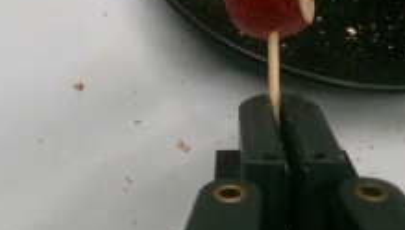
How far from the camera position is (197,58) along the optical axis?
0.19 m

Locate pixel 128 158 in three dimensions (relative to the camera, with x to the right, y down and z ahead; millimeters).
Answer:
(-28, 17, 157)

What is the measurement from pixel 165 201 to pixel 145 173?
0.01 m

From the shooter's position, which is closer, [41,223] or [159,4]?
[41,223]

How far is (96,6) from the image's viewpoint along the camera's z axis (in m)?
0.21

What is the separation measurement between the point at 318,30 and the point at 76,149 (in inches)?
4.78

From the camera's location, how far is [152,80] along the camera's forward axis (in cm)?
18.1

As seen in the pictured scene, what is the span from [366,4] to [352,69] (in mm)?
64

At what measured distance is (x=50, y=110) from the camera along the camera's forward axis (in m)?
0.17

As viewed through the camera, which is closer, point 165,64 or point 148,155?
point 148,155

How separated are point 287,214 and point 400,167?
0.10 metres

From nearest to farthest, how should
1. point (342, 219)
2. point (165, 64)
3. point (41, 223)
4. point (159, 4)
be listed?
point (342, 219), point (41, 223), point (165, 64), point (159, 4)

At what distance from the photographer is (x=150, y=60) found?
7.42 inches

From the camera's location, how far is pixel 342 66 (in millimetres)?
166

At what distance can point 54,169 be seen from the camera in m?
0.15

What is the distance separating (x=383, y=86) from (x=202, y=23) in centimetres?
7.8

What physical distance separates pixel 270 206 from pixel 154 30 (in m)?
0.14

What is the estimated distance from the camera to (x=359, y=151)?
162 mm

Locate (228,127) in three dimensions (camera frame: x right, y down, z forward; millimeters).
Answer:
(11, 5, 167)

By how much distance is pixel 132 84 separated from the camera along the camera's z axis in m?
0.18

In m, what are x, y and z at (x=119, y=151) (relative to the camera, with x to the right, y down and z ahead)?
(-0.032, 0.014, 0.159)

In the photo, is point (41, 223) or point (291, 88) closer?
point (41, 223)

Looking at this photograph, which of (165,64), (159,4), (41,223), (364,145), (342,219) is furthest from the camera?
(159,4)
